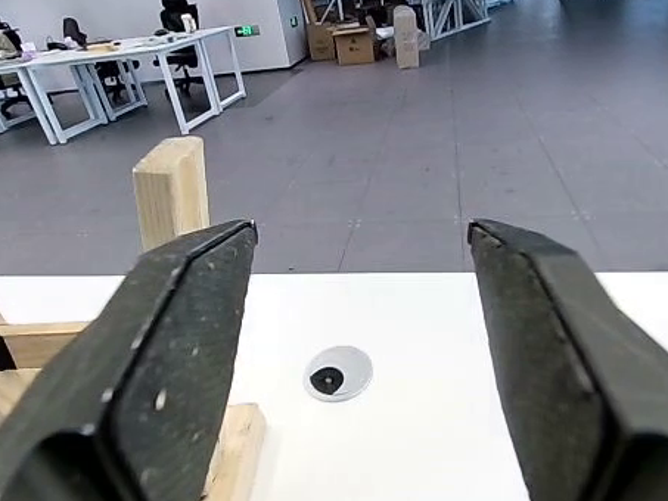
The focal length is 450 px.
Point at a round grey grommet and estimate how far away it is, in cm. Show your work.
Pixel: (336, 376)
Opposite edges: (304, 374), (372, 374)
Apparent size = 372 - 304 = 68 px
True size: about 5.9 cm
Depth = focal length * true size / apparent size = 450 * 5.9 / 68 = 39.0 cm
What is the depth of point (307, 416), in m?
0.350
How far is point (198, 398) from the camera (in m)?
0.071
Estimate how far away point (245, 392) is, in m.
0.379
